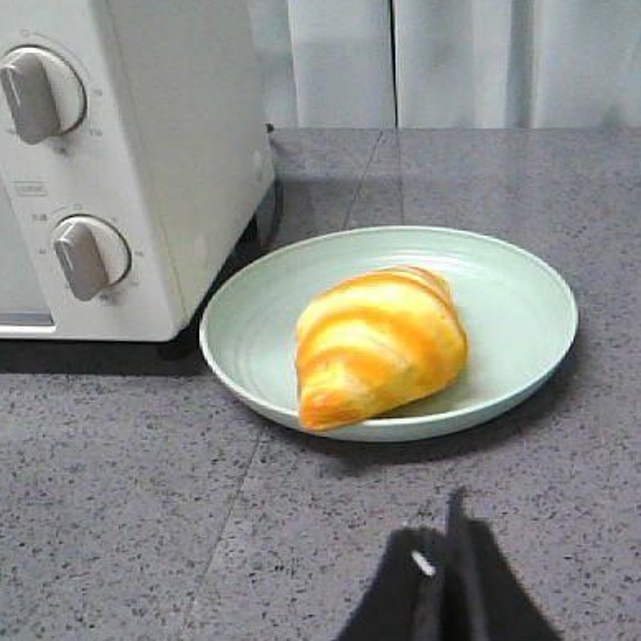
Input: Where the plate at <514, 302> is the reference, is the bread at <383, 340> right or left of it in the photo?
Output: Left.
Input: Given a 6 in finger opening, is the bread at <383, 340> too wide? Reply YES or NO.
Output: NO.
